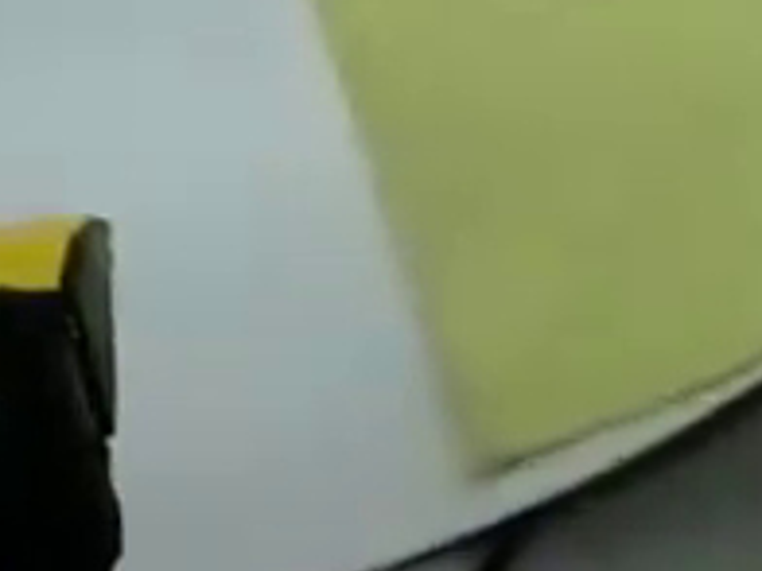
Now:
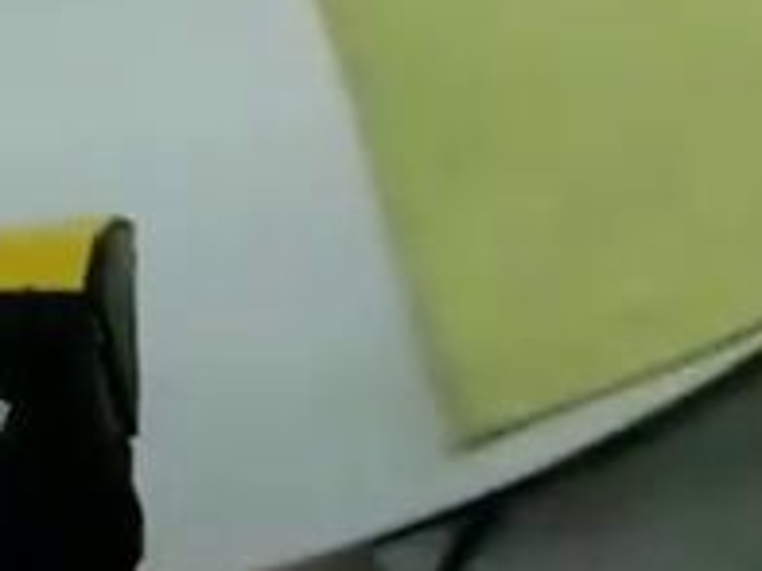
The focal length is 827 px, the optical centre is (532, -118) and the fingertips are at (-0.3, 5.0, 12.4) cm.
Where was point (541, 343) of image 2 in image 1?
[555, 378]
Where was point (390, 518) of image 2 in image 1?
[409, 544]
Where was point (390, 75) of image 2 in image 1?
[403, 131]
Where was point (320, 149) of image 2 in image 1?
[334, 201]
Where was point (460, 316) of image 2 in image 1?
[475, 354]
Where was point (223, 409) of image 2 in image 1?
[247, 445]
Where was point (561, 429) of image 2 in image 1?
[577, 457]
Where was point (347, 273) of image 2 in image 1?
[362, 315]
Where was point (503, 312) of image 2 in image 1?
[517, 350]
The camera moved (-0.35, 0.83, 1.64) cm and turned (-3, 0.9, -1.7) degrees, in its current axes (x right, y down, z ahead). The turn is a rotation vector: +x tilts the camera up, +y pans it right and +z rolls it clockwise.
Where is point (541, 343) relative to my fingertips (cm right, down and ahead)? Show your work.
Same point in image 1: (555, 378)
Lens distortion: too large to triangulate
Estimated depth ≈ 17.3 cm
Right of the camera ≈ 0.2 cm
Down from the camera ≈ 10.9 cm
Offset = (right, down, depth) - fingertips = (0.2, 10.9, 17.3) - (-0.3, 5.0, 12.4) = (0.5, 5.9, 4.9) cm
Between the fingers? no
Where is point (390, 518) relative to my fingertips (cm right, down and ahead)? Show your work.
Same point in image 1: (409, 544)
Lens distortion: too large to triangulate
Estimated depth ≈ 13.5 cm
Right of the camera ≈ -3.0 cm
Down from the camera ≈ 13.5 cm
Offset = (right, down, depth) - fingertips = (-3.0, 13.5, 13.5) - (-0.3, 5.0, 12.4) = (-2.7, 8.5, 1.1) cm
Between the fingers? no
